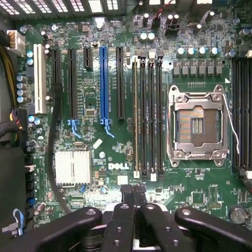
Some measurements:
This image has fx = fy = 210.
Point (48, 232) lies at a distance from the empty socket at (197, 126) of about 22.2 cm.
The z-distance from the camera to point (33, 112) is 26.4 cm.
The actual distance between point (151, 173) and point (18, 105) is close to 19.4 cm.
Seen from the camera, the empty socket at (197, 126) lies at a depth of 26.2 cm.
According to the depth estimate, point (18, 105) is 26.9 cm from the camera.
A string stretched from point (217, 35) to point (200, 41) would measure 2.3 cm.
